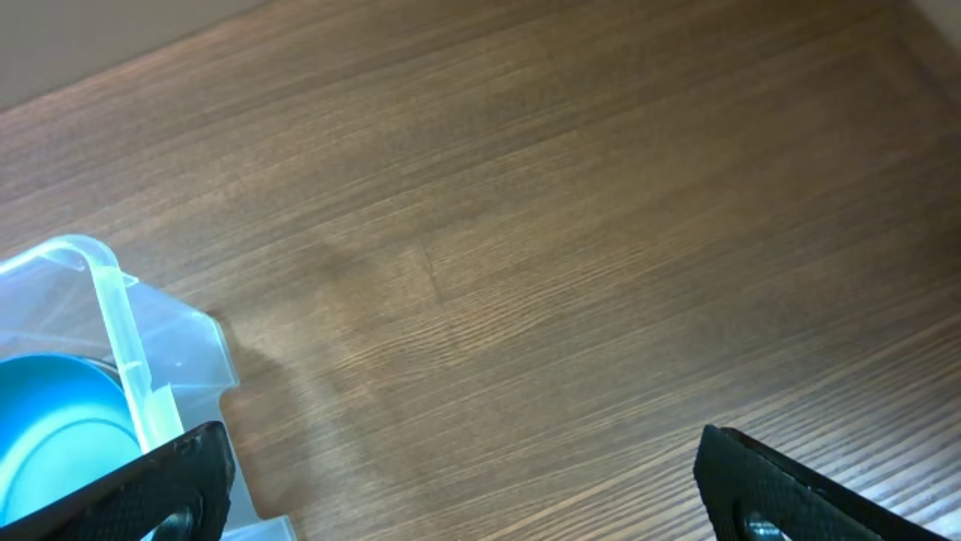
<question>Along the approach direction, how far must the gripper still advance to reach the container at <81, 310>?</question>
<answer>7.8 inches</answer>
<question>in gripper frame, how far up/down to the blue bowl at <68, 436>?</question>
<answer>6.9 inches down</answer>
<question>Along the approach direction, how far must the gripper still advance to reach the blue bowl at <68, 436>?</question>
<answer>7.3 inches</answer>
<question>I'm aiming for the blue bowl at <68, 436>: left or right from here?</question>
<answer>Left</answer>
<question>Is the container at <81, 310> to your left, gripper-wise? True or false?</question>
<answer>True</answer>
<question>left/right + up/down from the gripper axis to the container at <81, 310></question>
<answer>10.1 inches left, 3.2 inches down</answer>
